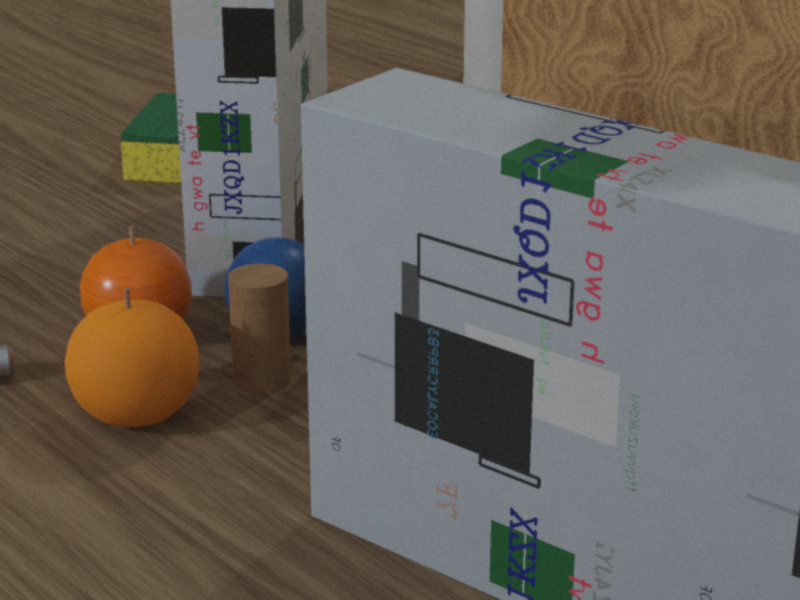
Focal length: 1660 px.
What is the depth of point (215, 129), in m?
0.922
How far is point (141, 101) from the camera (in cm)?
129.4
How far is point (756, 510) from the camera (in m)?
0.597
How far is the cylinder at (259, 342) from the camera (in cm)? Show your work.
Actual span ~ 6.6 cm
Opposite edges: (257, 264), (261, 392)
Span in pixels = sqrt((261 - 257)**2 + (392 - 264)**2) = 128 px
Depth = focal length * actual span / span in pixels = 1660 * 6.6 / 128 = 85.6 cm
